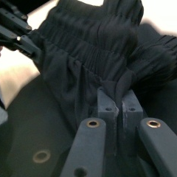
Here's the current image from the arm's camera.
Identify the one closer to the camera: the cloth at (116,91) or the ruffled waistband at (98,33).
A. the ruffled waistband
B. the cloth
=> B
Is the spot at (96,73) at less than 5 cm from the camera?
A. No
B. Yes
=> A
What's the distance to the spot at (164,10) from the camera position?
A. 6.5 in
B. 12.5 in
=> B
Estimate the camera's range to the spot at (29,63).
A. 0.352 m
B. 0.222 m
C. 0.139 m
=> A
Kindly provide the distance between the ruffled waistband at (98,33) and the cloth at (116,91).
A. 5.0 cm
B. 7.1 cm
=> A
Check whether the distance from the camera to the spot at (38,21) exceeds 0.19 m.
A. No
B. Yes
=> B
